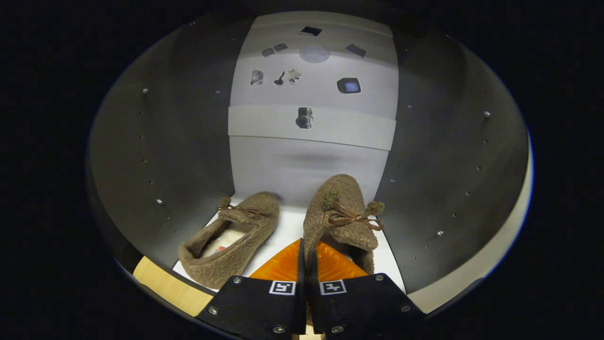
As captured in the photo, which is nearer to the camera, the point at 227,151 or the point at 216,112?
the point at 216,112

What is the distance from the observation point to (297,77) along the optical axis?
0.781 ft

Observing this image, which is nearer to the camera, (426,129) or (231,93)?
(426,129)

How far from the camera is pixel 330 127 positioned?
27.4 cm

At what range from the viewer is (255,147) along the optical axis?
29.8cm

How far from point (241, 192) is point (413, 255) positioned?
372 millimetres

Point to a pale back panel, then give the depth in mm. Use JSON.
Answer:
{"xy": [311, 160], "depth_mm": 303}

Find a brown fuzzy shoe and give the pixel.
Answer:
[342,212]

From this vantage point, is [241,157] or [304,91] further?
[241,157]

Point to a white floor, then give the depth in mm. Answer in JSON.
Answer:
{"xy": [289, 222], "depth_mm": 280}

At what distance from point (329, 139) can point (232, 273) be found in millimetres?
285

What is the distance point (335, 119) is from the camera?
10.51 inches

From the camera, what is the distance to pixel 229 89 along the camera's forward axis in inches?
9.48

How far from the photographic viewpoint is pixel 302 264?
0.09 meters

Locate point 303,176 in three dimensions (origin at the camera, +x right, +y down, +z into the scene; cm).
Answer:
(-0.6, 0.0, 31.8)

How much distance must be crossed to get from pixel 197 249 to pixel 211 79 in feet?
0.98

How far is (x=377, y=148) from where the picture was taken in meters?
0.28

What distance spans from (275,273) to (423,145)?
0.788 ft

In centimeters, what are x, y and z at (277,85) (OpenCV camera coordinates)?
(-5.6, -20.1, 24.6)

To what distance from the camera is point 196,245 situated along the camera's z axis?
0.440 feet

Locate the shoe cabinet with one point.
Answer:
(160,151)
